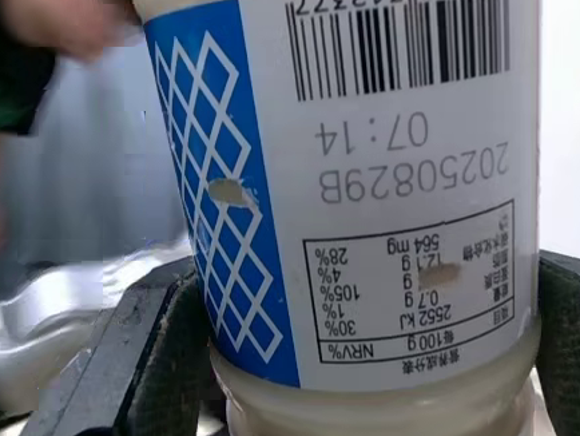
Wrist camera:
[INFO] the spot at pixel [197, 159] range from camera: 0.071 m
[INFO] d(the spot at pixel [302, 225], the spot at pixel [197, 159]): 0.017 m
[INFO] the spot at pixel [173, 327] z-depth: 0.077 m
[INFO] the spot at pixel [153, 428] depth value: 0.067 m
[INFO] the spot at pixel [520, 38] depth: 0.067 m
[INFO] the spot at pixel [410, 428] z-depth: 0.072 m
